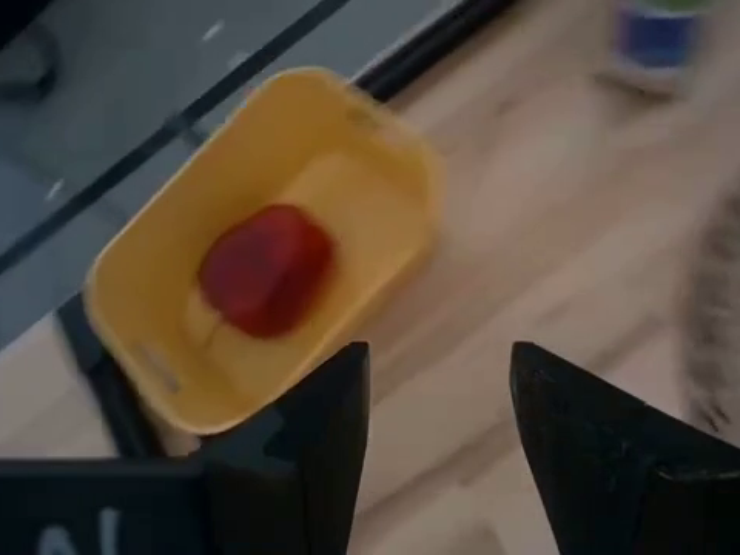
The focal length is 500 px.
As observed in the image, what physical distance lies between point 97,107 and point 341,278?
5.318ft

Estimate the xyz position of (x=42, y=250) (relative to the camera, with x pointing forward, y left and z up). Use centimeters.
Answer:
(149.4, 94.2, 7.7)

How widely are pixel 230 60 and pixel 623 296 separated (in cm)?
152.6

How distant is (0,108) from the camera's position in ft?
5.706

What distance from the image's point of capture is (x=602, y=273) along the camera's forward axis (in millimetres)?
296

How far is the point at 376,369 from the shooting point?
314mm

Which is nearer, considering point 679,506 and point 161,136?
point 679,506

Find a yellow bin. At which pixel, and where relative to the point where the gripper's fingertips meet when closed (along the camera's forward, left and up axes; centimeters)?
(352, 170), offset (25.0, 2.9, 9.6)

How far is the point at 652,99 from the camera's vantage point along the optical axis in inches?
12.53

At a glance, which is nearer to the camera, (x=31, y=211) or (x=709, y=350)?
(x=709, y=350)

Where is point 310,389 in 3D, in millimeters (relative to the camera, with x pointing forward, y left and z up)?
(80, 9, -18)

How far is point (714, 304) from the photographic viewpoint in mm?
270

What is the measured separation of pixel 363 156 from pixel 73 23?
6.294ft

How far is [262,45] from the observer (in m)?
1.520

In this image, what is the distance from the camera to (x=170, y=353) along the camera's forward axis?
0.990 ft

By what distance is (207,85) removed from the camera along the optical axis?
152.9 centimetres

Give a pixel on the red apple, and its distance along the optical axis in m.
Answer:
(264, 269), 0.284 m

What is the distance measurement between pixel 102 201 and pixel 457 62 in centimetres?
139.8

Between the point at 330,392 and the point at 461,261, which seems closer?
the point at 330,392
